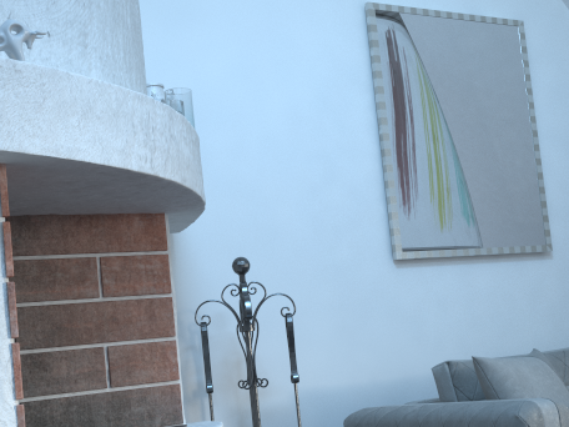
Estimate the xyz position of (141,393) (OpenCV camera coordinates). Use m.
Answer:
(-0.46, 0.58, 3.65)

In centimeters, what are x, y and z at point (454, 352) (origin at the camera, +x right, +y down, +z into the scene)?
(78, 64, 502)

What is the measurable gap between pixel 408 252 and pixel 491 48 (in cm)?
119

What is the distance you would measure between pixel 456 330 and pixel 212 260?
4.13ft

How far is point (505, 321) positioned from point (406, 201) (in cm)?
80

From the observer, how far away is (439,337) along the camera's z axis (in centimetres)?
499

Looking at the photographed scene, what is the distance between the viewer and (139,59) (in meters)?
3.60

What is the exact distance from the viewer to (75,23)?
313cm

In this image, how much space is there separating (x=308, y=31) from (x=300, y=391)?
5.15 feet

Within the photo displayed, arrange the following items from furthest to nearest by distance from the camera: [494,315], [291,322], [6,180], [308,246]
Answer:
1. [494,315]
2. [308,246]
3. [291,322]
4. [6,180]

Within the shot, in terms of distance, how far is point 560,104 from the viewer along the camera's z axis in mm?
5641

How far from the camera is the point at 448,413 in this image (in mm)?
3835

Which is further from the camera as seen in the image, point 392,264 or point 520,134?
point 520,134

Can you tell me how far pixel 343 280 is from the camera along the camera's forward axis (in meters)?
4.79

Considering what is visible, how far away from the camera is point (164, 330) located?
12.2ft

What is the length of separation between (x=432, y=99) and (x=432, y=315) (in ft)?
3.33

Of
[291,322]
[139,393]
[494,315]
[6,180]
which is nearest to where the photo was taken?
[6,180]

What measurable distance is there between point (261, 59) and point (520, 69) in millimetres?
1475

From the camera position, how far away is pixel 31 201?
10.9 feet

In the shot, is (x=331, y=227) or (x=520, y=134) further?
(x=520, y=134)

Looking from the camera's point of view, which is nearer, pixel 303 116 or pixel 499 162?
pixel 303 116

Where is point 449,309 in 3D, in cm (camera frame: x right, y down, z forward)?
(76, 44, 505)

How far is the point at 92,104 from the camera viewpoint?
287cm
